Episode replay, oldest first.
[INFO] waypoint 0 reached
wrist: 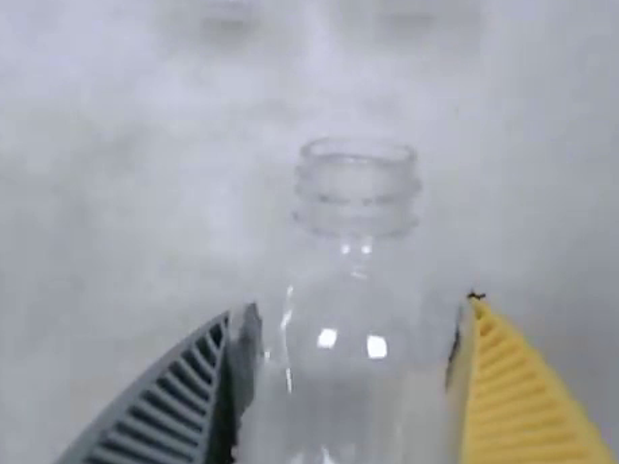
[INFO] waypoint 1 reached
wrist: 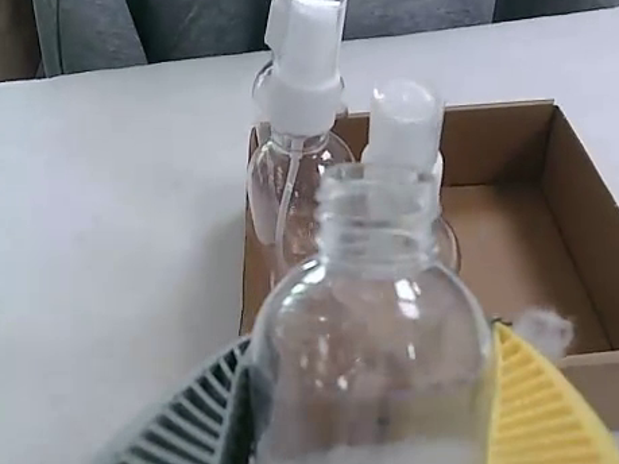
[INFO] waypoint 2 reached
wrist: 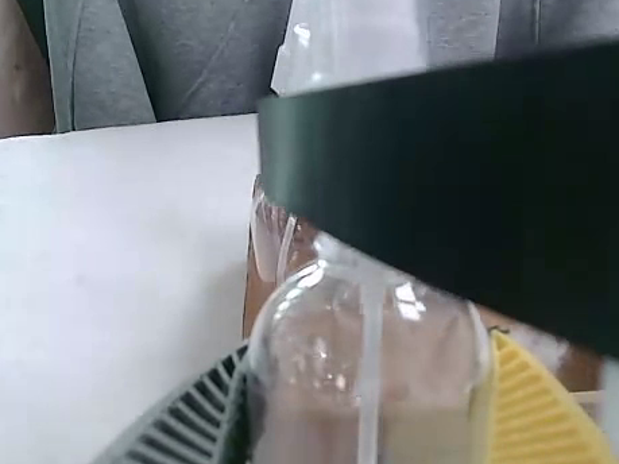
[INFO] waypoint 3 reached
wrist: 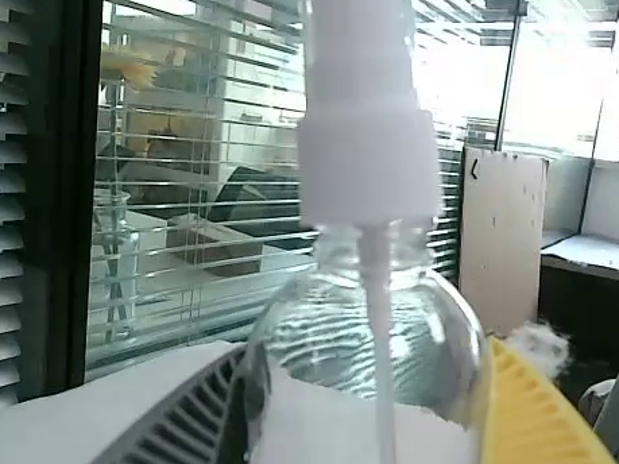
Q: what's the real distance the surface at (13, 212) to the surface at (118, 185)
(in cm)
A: 11.7 centimeters.
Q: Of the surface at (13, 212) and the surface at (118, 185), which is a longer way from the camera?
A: The surface at (118, 185).
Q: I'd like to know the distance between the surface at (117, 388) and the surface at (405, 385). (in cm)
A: 48.8 centimeters.
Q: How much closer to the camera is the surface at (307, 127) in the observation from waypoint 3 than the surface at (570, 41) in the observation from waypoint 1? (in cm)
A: 36.0 centimeters.
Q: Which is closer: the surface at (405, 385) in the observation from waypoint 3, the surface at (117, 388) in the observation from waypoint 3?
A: The surface at (405, 385) in the observation from waypoint 3.
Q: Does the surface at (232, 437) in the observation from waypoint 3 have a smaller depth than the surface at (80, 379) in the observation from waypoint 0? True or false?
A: True.
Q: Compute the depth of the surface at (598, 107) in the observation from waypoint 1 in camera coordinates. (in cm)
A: 39.7 centimeters.
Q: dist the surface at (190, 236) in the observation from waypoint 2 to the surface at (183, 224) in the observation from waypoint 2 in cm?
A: 1.4 centimeters.
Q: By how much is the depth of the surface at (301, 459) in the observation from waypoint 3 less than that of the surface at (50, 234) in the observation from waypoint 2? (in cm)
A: 27.3 centimeters.
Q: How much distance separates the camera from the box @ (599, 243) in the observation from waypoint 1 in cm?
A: 27.9 centimeters.
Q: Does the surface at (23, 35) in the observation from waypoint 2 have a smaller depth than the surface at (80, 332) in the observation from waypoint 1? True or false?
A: False.
